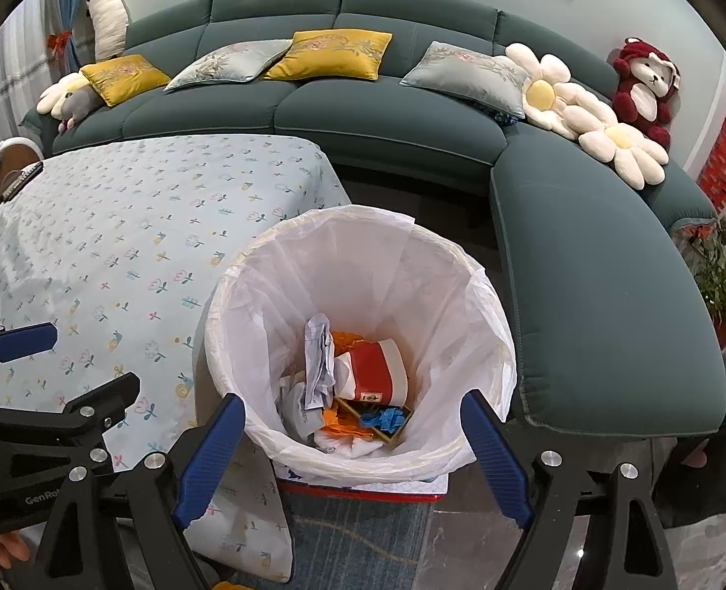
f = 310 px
foreground pick, the spot at <400, 382> vs the spot at <480, 433>: spot at <480, 433>
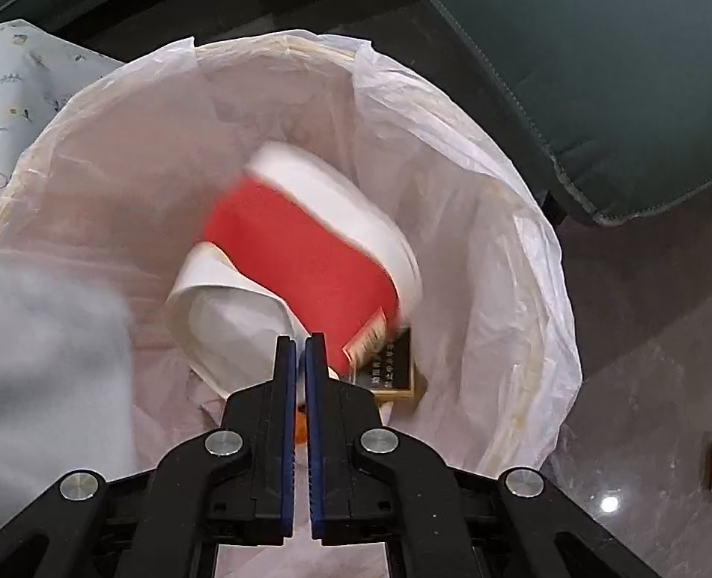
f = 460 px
foreground pick, the spot at <621, 200> vs the spot at <349, 129>: spot at <349, 129>
